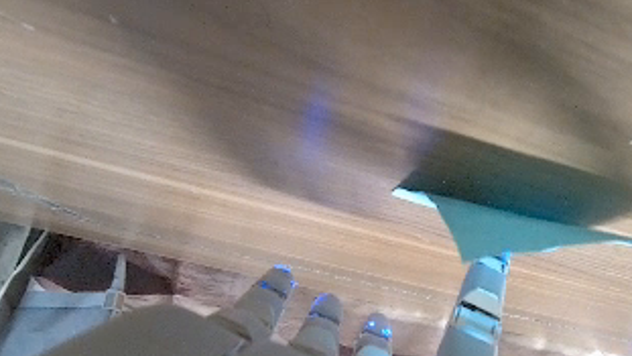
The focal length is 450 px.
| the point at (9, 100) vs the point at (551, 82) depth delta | 4.7 inches |
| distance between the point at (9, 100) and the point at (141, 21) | 4.5 inches |
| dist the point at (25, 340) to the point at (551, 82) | 30.7 inches |
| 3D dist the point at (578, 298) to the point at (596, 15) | 11.4 inches |
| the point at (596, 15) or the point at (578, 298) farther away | The point at (578, 298) |
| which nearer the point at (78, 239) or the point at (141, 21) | The point at (141, 21) |
